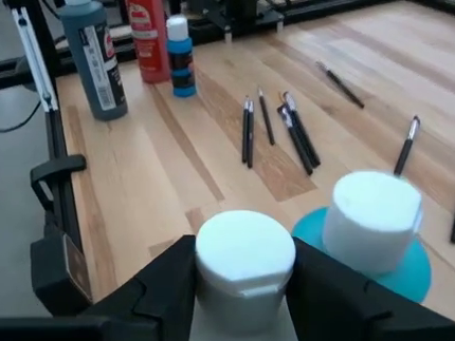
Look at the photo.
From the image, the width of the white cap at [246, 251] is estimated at 26 millimetres.
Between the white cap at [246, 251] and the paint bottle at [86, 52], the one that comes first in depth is the white cap.
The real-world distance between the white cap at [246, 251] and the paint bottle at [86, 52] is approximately 379 millimetres.
